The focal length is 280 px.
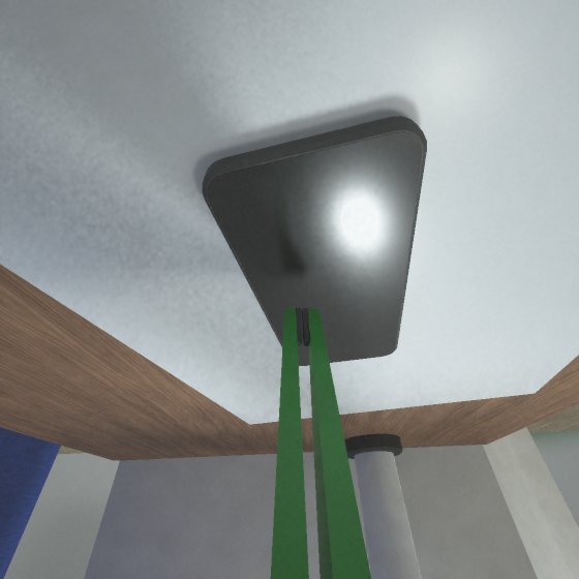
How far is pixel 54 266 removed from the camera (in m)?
0.133

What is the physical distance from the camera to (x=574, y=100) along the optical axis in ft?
0.281

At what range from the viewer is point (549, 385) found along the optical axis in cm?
27.8

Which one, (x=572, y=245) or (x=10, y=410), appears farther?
(x=10, y=410)

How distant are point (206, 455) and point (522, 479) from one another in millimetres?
1387

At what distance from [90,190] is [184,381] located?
18.2 cm

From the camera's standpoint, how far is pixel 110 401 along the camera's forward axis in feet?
0.917

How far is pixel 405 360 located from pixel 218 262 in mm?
169

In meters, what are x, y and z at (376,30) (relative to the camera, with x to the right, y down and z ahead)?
(0.022, -0.066, 0.072)

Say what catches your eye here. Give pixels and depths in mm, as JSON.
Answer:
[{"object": "phone", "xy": [327, 229], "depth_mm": 110}]

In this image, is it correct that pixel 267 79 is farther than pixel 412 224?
No

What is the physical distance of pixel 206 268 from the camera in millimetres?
137

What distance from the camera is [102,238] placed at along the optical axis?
0.397ft

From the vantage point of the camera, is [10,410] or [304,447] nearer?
[10,410]

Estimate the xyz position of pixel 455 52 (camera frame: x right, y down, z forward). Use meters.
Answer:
(0.044, -0.064, 0.076)

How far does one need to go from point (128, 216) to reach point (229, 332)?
0.309 ft

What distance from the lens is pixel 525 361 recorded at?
0.232 meters

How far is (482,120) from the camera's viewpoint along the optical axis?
89mm
